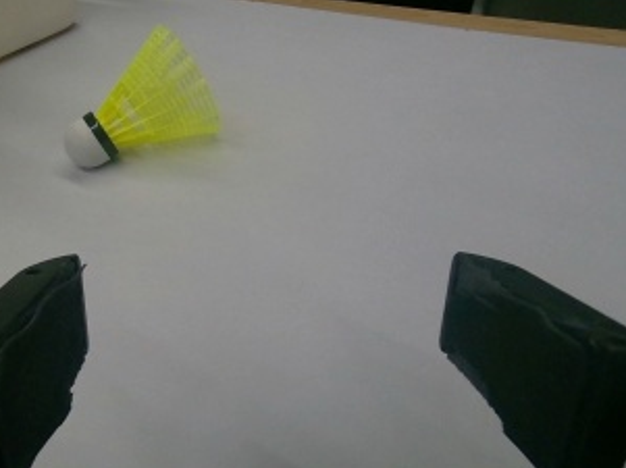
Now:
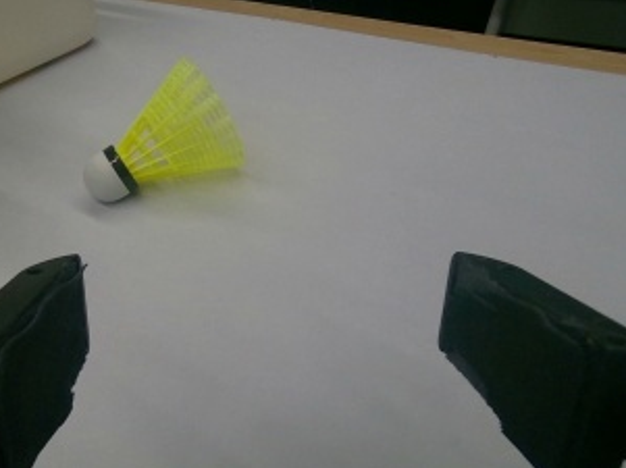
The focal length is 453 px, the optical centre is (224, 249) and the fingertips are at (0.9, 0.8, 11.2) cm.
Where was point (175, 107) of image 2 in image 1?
[151, 71]
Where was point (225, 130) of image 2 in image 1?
[200, 92]
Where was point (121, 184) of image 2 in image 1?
[101, 149]
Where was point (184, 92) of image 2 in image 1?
[159, 56]
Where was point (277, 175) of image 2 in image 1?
[254, 140]
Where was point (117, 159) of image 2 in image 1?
[97, 124]
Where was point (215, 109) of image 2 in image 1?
[190, 72]
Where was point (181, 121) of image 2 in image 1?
[157, 85]
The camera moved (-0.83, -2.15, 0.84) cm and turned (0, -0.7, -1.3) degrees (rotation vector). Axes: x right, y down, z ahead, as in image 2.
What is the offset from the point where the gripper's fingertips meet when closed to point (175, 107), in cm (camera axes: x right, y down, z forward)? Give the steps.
Match in image 1: (151, 71)
Lens distortion: small
With the camera's turn undone = (151, 71) rotated by (0, 0.7, 1.3) degrees = (161, 70)
Disparity in y = 70 - 107 = -37 px
Pixels from centre = 70 - 249 = -179 px
Depth = (focal length * move down - pixels from centre * move ahead) / disparity = (453 * (-2.15) - (-179) * 0.84) / (-37) = (-973.95 - (-150.36)) / (-37) = -823.59 / (-37) = 22.3 cm
Right of the camera = (x - centre x) * depth / focal length = (175 - 224) * 22.3 / 453 = -2.4 cm
Down from the camera = (y - centre y) * depth / focal length = (107 - 249) * 22.3 / 453 = -7.0 cm
From the fingertips = (right, down, depth) - fingertips = (-2.4, -7.0, 22.3) - (0.9, 0.8, 11.2) = (-3.3, -7.8, 11.1) cm
Would the fingertips close on that exact spot? no
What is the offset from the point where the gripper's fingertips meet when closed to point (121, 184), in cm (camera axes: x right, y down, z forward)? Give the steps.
Match in image 1: (101, 149)
Lens distortion: small
With the camera's turn undone = (101, 149) rotated by (0, 0.7, 1.3) degrees = (109, 147)
Disparity in y = 147 - 184 = -37 px
Pixels from centre = 147 - 249 = -102 px
Depth = (focal length * move down - pixels from centre * move ahead) / disparity = (453 * (-2.15) - (-102) * 0.84) / (-37) = (-973.95 - (-85.68)) / (-37) = -888.27 / (-37) = 24.0 cm
Right of the camera = (x - centre x) * depth / focal length = (121 - 224) * 24.0 / 453 = -5.5 cm
Down from the camera = (y - centre y) * depth / focal length = (184 - 249) * 24.0 / 453 = -3.4 cm
From the fingertips = (right, down, depth) - fingertips = (-5.5, -3.4, 24.0) - (0.9, 0.8, 11.2) = (-6.4, -4.2, 12.8) cm
Would the fingertips close on that exact spot? no
